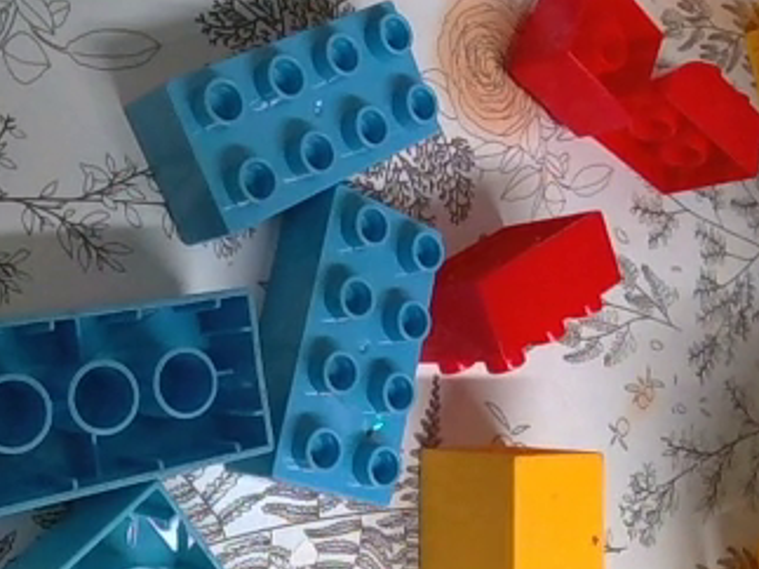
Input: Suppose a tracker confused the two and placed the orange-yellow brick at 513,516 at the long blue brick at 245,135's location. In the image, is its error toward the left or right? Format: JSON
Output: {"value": "left"}
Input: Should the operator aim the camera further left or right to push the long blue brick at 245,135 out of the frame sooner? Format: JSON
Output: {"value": "right"}
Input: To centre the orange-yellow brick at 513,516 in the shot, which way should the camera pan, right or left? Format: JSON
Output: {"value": "right"}
